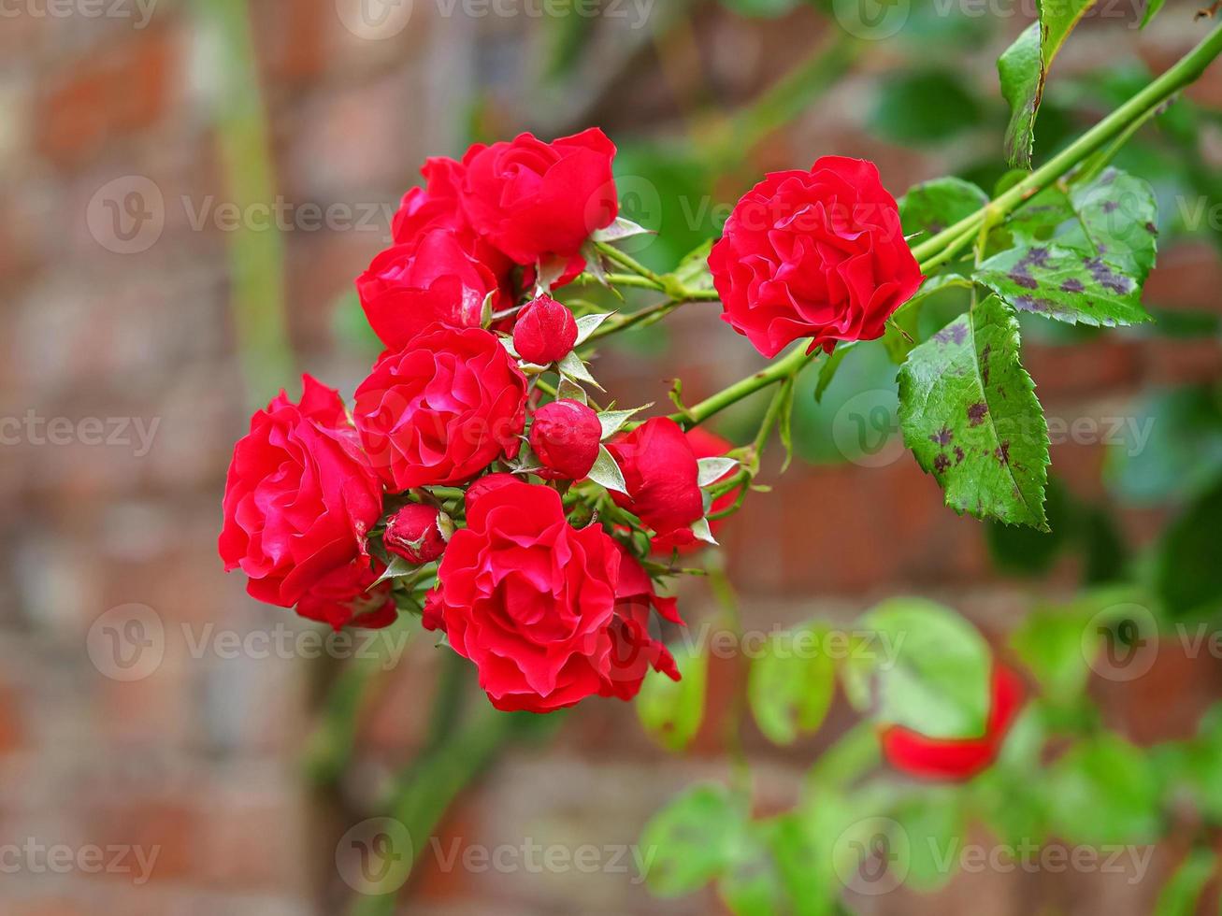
What depth does the camera see point 812,194 at?
A: 160.4 cm
B: 37.7 cm
C: 77.7 cm
D: 18.2 cm

B: 37.7 cm

Camera distance of the green leaf at 978,418?
A: 108.4 cm
B: 182.5 cm
C: 38.2 cm
D: 64.4 cm

C: 38.2 cm

If you stretched a string from point 467,287 straight to the rose cluster at 522,422, how long would it be?
A: 3.6 cm
B: 1.1 cm
C: 2.0 cm

A: 3.6 cm

what is distance of the rose cluster at 522,422 to the camera
A: 38.3 cm
B: 105.4 cm
C: 63.5 cm

A: 38.3 cm

Compute the depth of point 467,287 in camera coordinates.
A: 84.7 cm
B: 39.5 cm

B: 39.5 cm

If I'm looking through this camera, how far away is point 929,428?
A: 38.6 cm
B: 68.0 cm

A: 38.6 cm

Could you estimate how far point 412,302 is from the camera?
A: 19.2 cm
B: 39.4 cm
C: 80.9 cm
D: 9.3 cm

B: 39.4 cm

